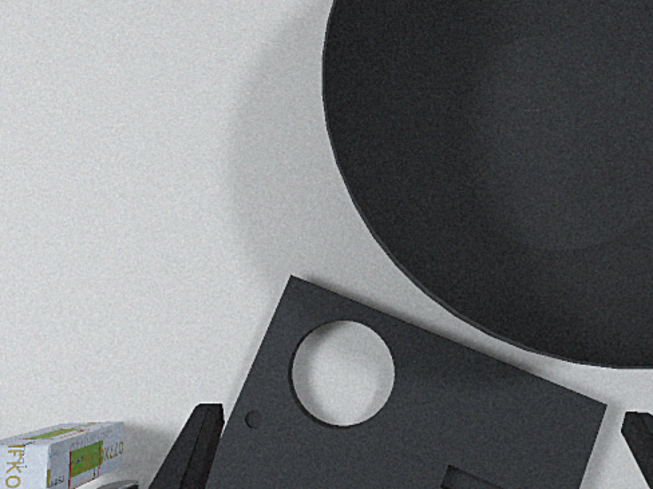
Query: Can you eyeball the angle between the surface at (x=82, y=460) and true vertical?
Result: 0 deg.
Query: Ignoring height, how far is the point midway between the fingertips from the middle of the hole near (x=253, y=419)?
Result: 78 millimetres.
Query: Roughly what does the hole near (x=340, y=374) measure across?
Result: 53 millimetres.
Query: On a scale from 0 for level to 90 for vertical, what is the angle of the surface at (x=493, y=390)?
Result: 0 deg.
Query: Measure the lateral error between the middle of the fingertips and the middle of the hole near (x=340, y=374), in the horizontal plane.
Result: 31 millimetres.
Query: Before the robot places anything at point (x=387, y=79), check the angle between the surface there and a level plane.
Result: 48 deg.
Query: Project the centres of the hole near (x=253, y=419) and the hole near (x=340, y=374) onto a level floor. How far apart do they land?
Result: 48 millimetres.
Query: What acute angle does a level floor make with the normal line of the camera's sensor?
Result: 79 deg.
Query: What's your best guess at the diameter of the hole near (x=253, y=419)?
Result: 8 millimetres.
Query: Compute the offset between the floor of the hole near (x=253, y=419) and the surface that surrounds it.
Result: 3 millimetres.
